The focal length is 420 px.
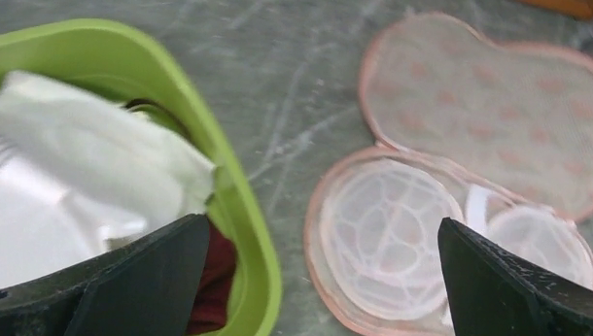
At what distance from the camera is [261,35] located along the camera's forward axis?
42.5 cm

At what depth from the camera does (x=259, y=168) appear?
1.314 ft

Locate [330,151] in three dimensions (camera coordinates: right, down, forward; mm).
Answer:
(34, -17, 416)

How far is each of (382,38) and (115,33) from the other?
259 mm

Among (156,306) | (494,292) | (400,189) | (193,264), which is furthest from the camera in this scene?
(400,189)

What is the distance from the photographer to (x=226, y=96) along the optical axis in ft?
1.339

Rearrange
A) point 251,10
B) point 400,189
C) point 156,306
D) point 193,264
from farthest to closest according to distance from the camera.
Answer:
point 251,10
point 400,189
point 193,264
point 156,306

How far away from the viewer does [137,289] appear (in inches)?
3.98

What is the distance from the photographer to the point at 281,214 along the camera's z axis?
0.396m

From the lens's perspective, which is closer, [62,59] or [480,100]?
[62,59]

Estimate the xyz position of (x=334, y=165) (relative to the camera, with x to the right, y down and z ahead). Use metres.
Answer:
(0.039, -0.002, 0.414)

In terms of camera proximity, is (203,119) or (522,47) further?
(522,47)

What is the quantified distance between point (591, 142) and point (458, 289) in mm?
437

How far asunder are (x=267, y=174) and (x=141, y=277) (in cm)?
29.9

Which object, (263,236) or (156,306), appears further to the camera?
(263,236)

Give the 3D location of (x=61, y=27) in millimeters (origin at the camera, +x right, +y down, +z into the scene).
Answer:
(-165, -99, 315)

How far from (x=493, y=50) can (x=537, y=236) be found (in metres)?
0.219

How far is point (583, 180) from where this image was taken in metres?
0.441

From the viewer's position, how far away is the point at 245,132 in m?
0.405

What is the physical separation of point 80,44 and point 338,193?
23.7cm

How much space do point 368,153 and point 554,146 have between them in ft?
0.773

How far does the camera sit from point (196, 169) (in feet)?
1.157

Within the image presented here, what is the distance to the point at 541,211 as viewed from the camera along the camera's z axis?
0.420 metres
